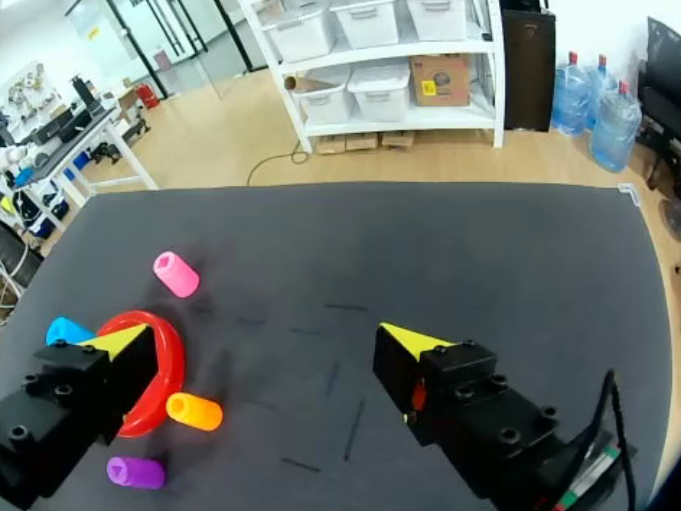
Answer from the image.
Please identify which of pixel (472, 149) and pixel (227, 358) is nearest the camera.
Pixel (227, 358)
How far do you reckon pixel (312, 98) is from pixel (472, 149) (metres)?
0.87 m
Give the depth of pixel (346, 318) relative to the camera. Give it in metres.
0.30 m
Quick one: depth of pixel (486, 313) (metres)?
0.27 m
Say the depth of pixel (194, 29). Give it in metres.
2.68 m
